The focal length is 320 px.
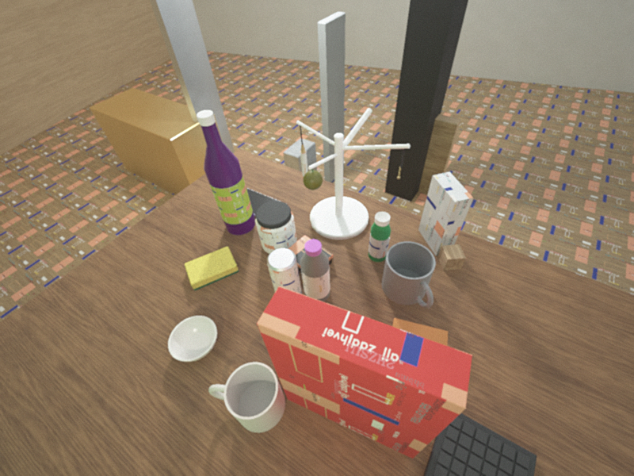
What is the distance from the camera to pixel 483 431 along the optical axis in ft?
1.603

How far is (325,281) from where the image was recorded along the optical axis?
0.625 meters

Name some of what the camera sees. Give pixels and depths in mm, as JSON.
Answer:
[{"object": "box", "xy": [444, 211], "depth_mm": 657}, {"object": "bottle", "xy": [226, 179], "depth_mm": 686}, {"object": "block", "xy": [451, 257], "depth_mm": 683}]

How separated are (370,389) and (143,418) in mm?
423

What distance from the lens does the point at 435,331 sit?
61.4cm

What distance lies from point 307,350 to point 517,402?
416 mm

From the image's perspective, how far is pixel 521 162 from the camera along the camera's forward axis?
7.199 feet

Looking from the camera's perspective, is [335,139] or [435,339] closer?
[435,339]

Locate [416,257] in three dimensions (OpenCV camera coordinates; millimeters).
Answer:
(207, 40, 670)

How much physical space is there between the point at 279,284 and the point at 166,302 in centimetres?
27.2

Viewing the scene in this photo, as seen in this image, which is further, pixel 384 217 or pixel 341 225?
pixel 341 225

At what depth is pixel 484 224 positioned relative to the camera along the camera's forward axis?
183.5 cm

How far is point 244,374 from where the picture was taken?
1.717ft

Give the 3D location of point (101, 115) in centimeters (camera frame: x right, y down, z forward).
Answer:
(-132.9, -75.6, 199.4)

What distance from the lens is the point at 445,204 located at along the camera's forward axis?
2.118ft

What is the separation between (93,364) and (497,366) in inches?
29.13

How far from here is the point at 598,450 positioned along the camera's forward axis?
18.89 inches

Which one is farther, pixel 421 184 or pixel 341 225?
pixel 421 184
